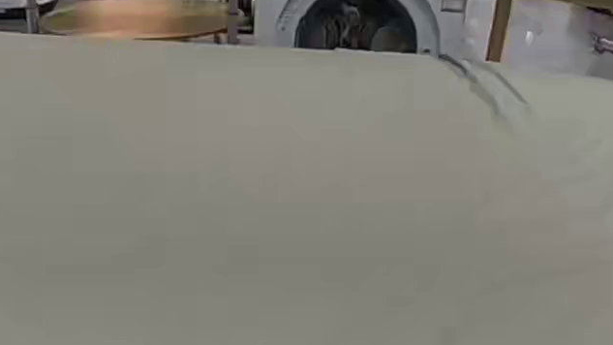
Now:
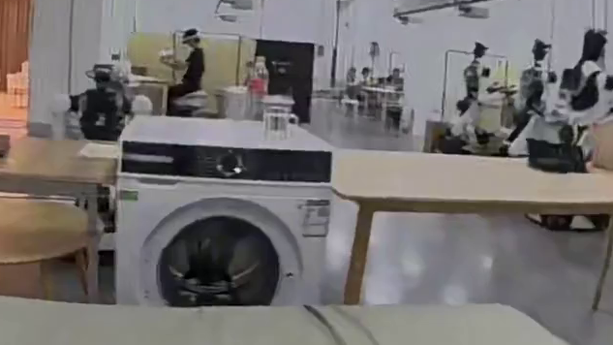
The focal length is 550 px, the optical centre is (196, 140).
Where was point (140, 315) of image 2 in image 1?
[277, 52]
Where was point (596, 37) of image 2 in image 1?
out of view
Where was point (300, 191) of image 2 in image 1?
out of view
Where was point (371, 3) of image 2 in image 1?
out of view
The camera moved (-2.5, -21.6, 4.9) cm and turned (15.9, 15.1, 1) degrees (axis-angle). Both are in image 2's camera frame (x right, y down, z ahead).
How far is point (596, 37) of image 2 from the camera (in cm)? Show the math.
Same point in image 1: out of view, so can't triangulate
Depth ≈ 350.6 cm
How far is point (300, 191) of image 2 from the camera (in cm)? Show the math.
Same point in image 1: out of view, so can't triangulate
Depth ≈ 146.5 cm
